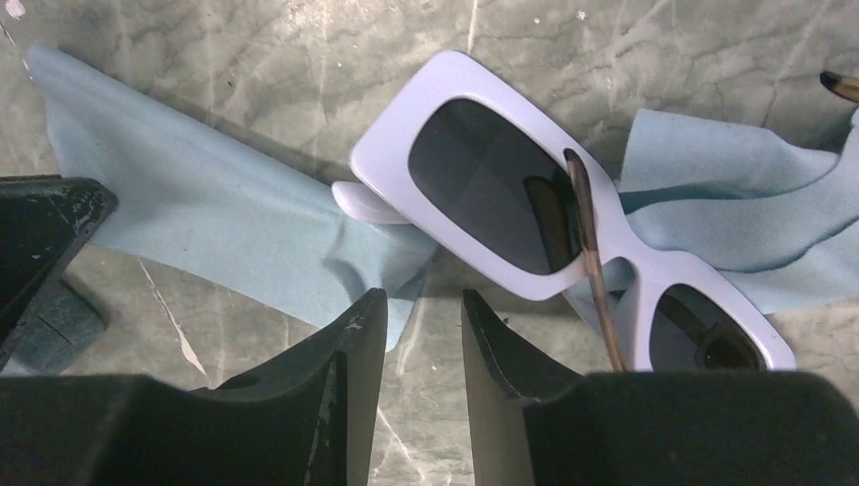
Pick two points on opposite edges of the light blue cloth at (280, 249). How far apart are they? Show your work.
Actual size ≈ 13.6 cm
Opposite edges: (48, 134), (409, 313)
Apparent size = √((409 − 48)² + (313 − 134)²) = 403 px
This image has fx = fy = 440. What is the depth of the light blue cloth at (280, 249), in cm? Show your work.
Distance from the camera = focal length × actual size ÷ apparent size = 440 × 13.6 ÷ 403 = 14.8 cm
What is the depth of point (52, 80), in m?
0.14
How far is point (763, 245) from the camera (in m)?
0.11
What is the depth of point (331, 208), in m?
0.14
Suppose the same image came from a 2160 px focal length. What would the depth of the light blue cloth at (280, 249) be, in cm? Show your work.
Distance from the camera = focal length × actual size ÷ apparent size = 2160 × 13.6 ÷ 403 = 72.9 cm
